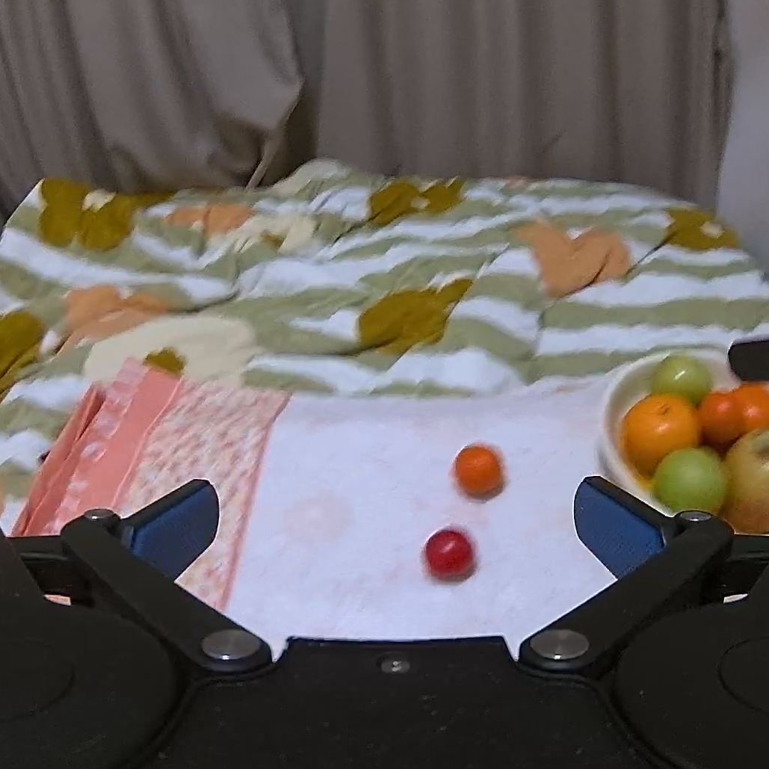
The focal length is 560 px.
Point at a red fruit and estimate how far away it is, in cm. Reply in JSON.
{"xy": [447, 549], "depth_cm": 32.9}
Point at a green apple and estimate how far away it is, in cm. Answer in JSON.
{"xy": [692, 478], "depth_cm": 31.8}
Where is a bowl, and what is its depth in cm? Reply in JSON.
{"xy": [629, 380], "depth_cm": 42.6}
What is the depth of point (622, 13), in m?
1.160
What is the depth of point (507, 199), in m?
1.218
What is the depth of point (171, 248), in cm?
103.4
